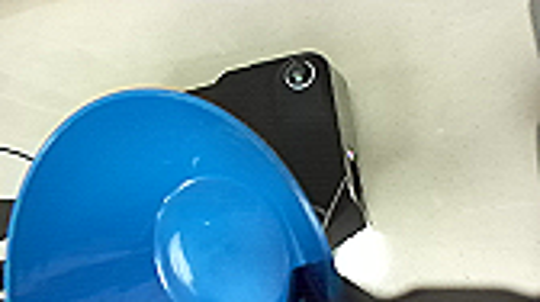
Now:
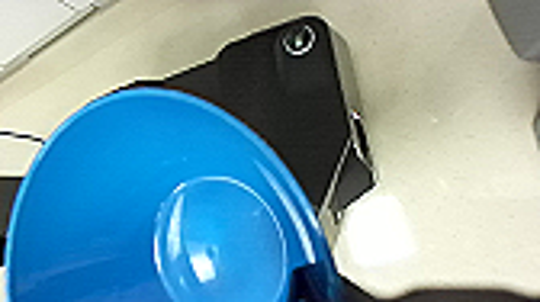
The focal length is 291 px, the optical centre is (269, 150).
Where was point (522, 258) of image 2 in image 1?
out of view
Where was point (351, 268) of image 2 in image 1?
out of view
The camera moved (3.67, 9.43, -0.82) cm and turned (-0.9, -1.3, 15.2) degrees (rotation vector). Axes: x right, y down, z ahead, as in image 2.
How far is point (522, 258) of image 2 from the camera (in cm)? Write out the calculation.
Same point in image 1: out of view, so can't triangulate
Depth ≈ 59.6 cm
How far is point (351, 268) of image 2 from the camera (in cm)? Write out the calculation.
Same point in image 1: out of view, so can't triangulate
Depth ≈ 71.4 cm
